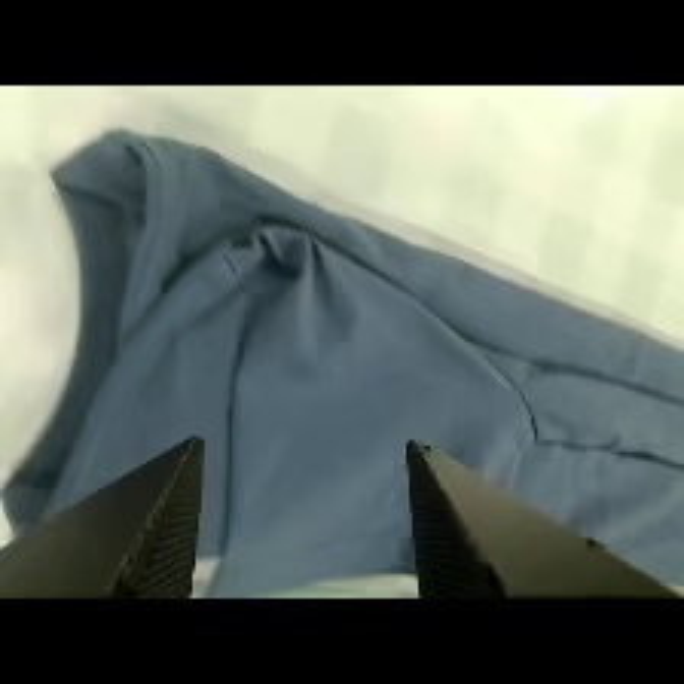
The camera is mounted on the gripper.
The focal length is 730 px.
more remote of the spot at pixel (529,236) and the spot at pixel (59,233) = spot at pixel (529,236)
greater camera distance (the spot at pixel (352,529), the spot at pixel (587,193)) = spot at pixel (587,193)
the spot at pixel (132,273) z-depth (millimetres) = 299
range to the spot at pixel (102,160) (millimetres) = 284
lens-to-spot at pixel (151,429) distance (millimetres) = 312
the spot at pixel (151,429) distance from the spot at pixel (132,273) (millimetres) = 66
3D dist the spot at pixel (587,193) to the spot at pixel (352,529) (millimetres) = 238
